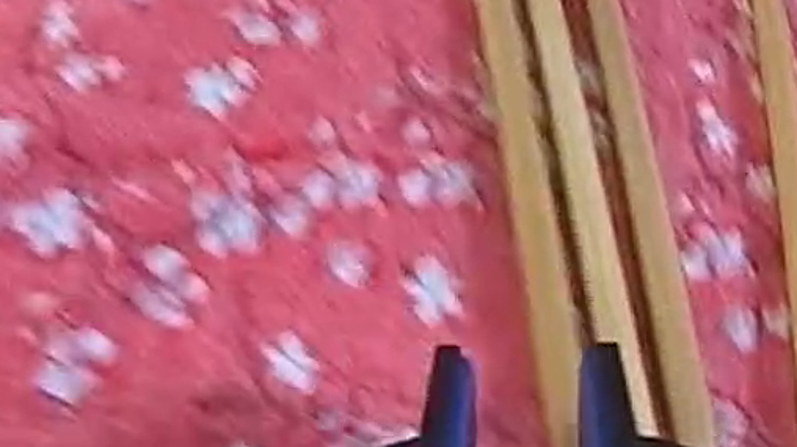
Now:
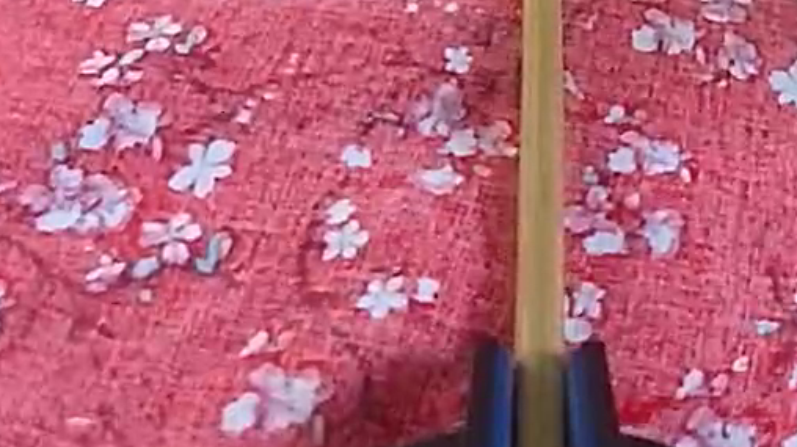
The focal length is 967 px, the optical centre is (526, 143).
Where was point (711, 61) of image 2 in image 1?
out of view
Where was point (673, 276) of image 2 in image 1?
[312, 56]
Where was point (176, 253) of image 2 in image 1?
out of view
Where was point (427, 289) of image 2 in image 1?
[116, 61]
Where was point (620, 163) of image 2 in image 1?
out of view
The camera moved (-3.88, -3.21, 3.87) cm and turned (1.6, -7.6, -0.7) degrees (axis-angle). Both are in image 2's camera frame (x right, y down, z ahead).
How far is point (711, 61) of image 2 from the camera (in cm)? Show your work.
In image 1: out of view, so can't triangulate
Depth: about 17.6 cm
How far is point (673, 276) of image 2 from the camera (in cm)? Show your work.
In image 1: (312, 56)
Lens distortion: small
With the camera's turn undone = (312, 56) rotated by (-1.6, 7.6, 0.7) degrees = (445, 83)
Parallax in x = 445 - 673 = -228 px
Pixels from centre = 445 - 526 = -81 px
Depth = (focal length * move right - pixels from centre * move ahead) / parallax = (967 * (-3.88) - (-81) * 3.87) / (-228) = (-3751.96 - (-313.47)) / (-228) = -3438.49 / (-228) = 15.1 cm
